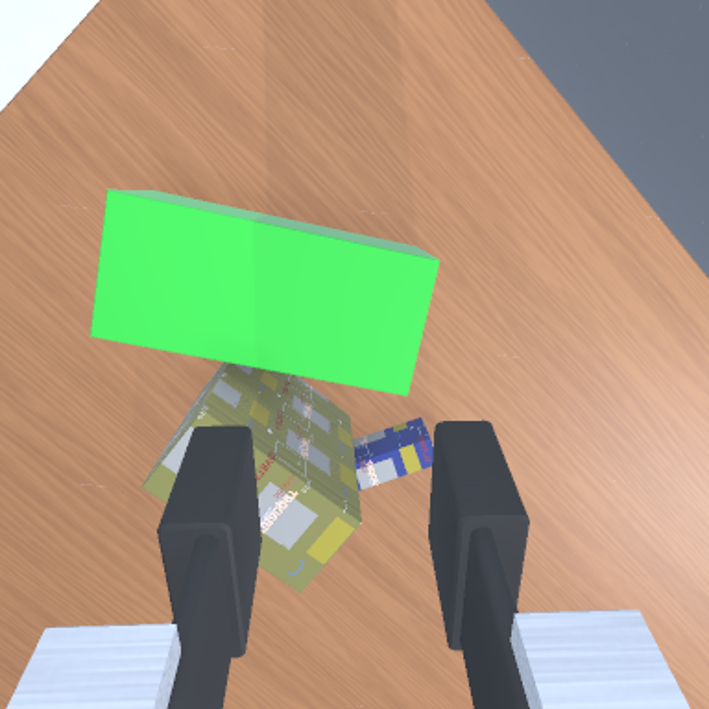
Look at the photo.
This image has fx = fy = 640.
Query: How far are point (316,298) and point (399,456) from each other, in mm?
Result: about 182 millimetres
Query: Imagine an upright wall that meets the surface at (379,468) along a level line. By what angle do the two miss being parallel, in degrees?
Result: about 89°
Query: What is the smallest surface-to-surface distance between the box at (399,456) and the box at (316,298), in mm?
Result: about 67 millimetres
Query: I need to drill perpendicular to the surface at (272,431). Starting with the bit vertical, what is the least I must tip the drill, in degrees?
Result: about 90°
